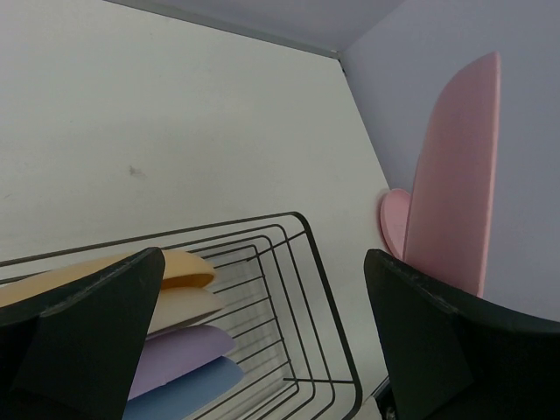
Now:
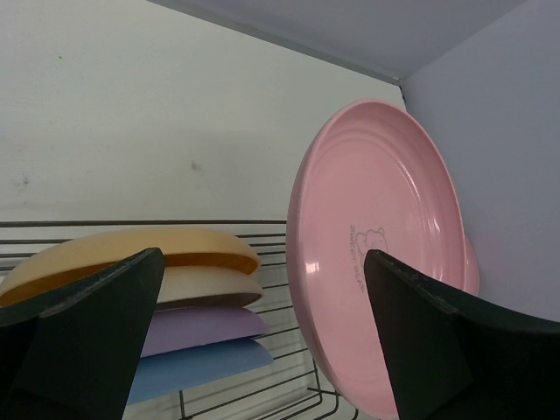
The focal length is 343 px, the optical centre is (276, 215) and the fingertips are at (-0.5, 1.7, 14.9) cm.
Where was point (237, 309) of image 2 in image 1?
[198, 329]
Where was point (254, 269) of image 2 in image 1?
[209, 282]
